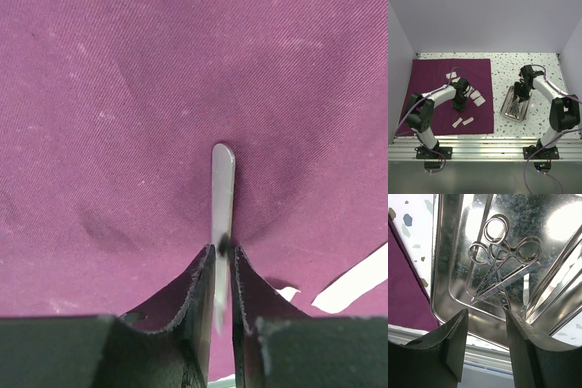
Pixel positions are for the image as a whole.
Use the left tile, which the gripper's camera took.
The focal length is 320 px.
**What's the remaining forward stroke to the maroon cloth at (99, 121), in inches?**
0.7 inches.

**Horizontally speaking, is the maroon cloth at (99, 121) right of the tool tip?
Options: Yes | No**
No

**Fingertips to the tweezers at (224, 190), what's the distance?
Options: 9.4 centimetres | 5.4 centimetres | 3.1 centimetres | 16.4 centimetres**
3.1 centimetres

